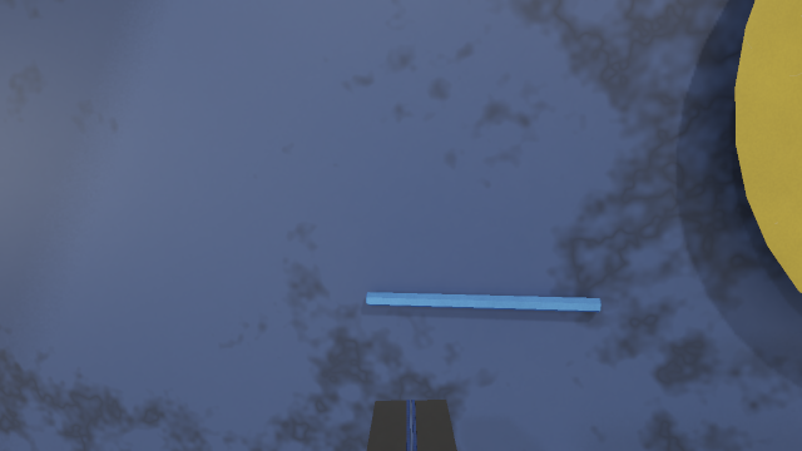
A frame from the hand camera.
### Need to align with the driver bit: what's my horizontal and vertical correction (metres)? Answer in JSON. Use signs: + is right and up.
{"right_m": 0.03, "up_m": 0.02}

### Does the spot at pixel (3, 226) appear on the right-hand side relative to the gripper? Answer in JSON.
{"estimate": false}

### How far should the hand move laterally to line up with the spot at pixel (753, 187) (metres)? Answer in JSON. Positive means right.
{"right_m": 0.10}

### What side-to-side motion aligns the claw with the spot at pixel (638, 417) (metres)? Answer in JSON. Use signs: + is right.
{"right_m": 0.08}

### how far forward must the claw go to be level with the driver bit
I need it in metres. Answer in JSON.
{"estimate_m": 0.04}

